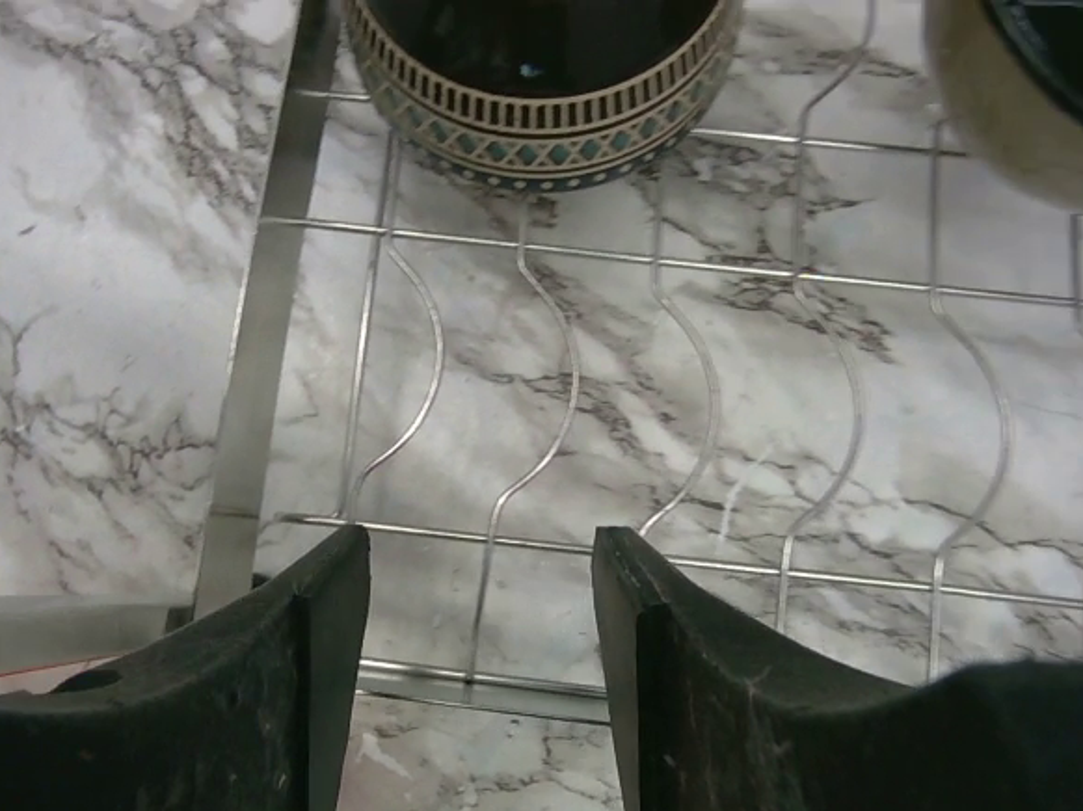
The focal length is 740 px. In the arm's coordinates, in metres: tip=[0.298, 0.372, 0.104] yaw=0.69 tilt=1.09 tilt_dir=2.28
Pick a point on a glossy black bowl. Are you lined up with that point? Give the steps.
Glossy black bowl: pixel (525, 93)
Where the gripper would land if lowered vertically: (504, 564)
Offset right in the picture ≈ 0.010 m
Offset up in the picture ≈ 0.108 m
Picture right, in the arm's axes = (cos(yaw), sin(yaw)) = (cos(0.69), sin(0.69)) = (0.771, 0.637)
Picture up, in the arm's axes = (-sin(yaw), cos(yaw)) = (-0.637, 0.771)
Move = offset right * picture right + offset up * picture up = 0.010 * (0.771, 0.637) + 0.108 * (-0.637, 0.771) = (-0.061, 0.090) m
Target = tip + move = (0.298, 0.372) + (-0.061, 0.090) = (0.237, 0.462) m
Length of the move = sqrt((-0.061)^2 + 0.090^2) = 0.109 m
Lined up (within 0.02 m)? 0.109 >= 0.02, so no
